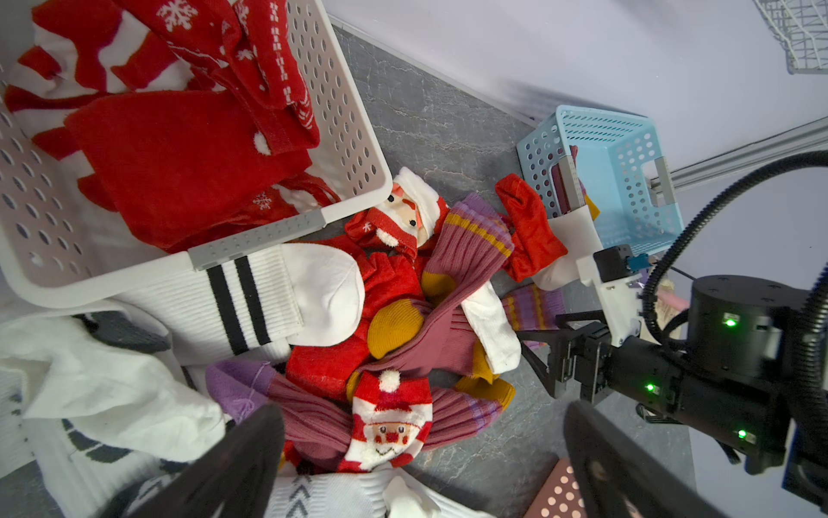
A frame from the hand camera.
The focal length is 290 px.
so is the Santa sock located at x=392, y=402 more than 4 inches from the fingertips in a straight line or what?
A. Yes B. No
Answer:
A
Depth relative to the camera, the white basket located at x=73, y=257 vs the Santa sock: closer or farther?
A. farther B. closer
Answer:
B
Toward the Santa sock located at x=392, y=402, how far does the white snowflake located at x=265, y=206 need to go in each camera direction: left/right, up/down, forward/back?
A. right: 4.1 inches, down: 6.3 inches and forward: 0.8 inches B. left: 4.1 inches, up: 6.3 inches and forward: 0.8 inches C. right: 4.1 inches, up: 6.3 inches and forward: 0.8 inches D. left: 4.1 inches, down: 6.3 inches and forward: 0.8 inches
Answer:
A
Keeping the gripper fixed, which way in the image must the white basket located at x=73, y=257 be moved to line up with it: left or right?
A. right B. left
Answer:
A
